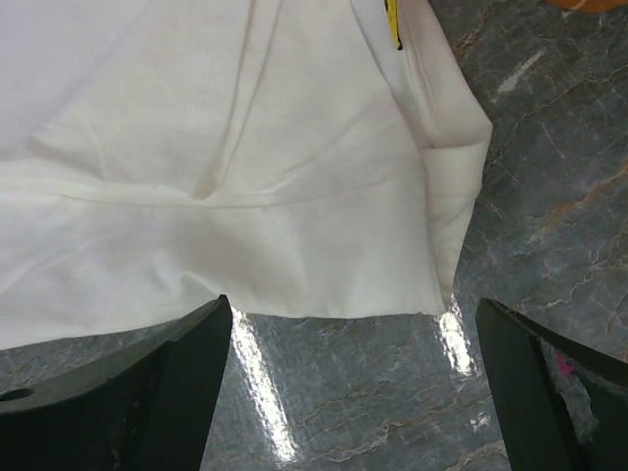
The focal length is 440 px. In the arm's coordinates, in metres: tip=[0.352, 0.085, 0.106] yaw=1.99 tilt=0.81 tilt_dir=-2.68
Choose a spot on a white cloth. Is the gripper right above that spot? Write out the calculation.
White cloth: at (231, 136)
Going straight down, the gripper lands at: (359, 283)
Gap right in the picture ~ -0.066 m
Gap up in the picture ~ 0.073 m
Picture right, in the arm's axes = (cos(yaw), sin(yaw)) = (cos(1.99), sin(1.99)) = (-0.407, 0.913)
Picture up, in the arm's axes = (-sin(yaw), cos(yaw)) = (-0.913, -0.407)
Move = gap right * picture right + gap up * picture up = -0.066 * (-0.407, 0.913) + 0.073 * (-0.913, -0.407) = (-0.040, -0.090) m
Target = tip + move = (0.352, 0.085) + (-0.040, -0.090) = (0.312, -0.005) m
Length of the move = sqrt((-0.040)**2 + (-0.090)**2) = 0.098 m
Lined up (within 0.02 m)? 0.098 >= 0.02, so no
